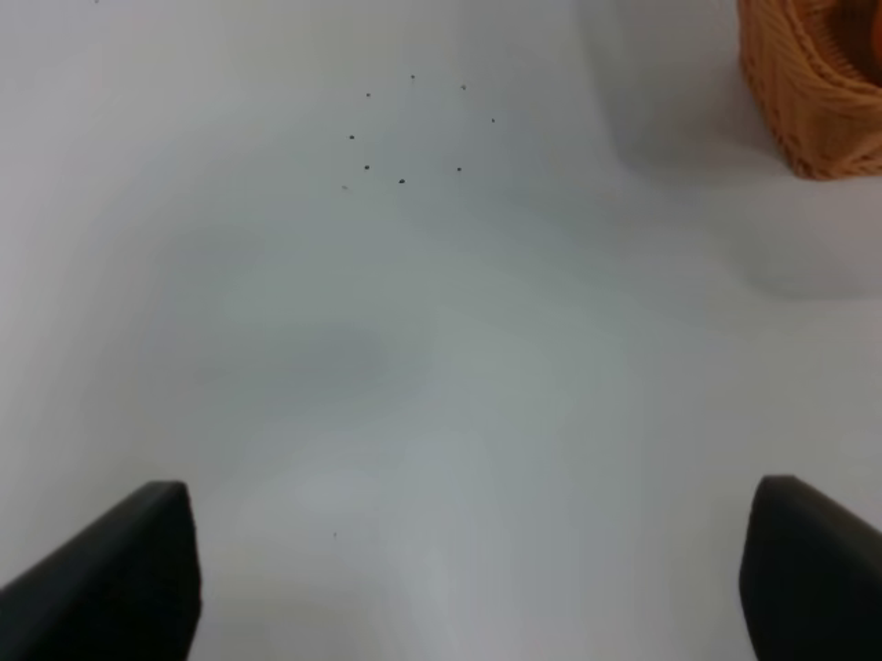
Query: left or right of the jaws: the basket near (813, 83)
Result: Right
Query: how far is the basket near (813, 83) in front of gripper along the direction its pointing
Result: 0.284 metres
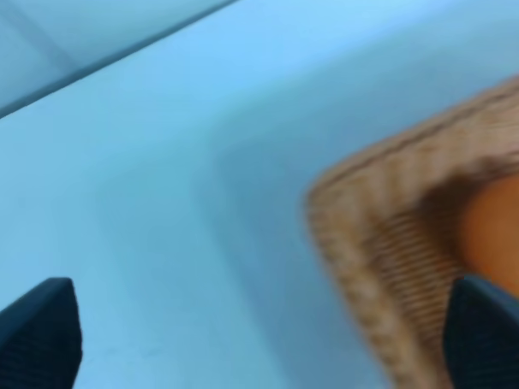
Query: left or right of the jaws: the orange near (492, 236)
Result: Right
Query: how far is the orange near (492, 236) in front of gripper along the direction its pointing
Result: 0.187 metres
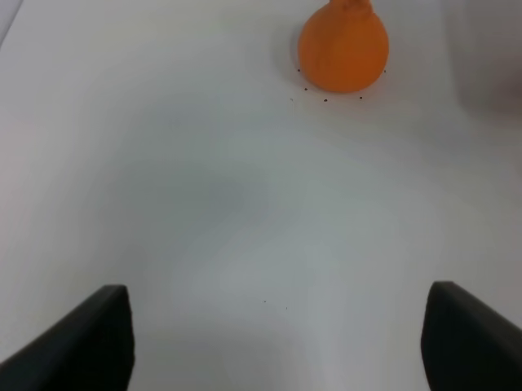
Query: left or right of the jaws: the orange
Result: Right
Query: how far is the orange in front of gripper along the direction its pointing
Result: 0.339 metres
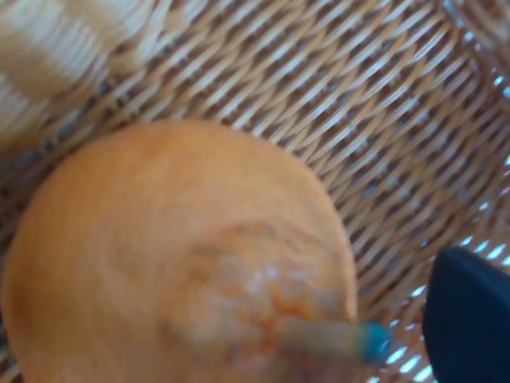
Query: left or right of the jaws: the basket weave near (320, 50)
Result: Right
Query: how far is the basket weave near (320, 50) in front of gripper along the direction its pointing
Result: 0.080 metres
